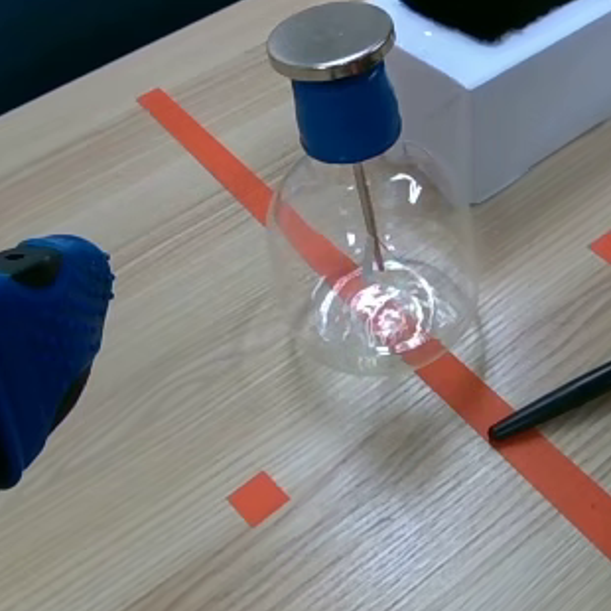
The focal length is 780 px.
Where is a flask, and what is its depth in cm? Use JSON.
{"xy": [371, 245], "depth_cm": 31.8}
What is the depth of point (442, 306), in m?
0.350
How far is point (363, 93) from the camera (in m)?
0.280
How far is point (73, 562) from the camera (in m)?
0.321
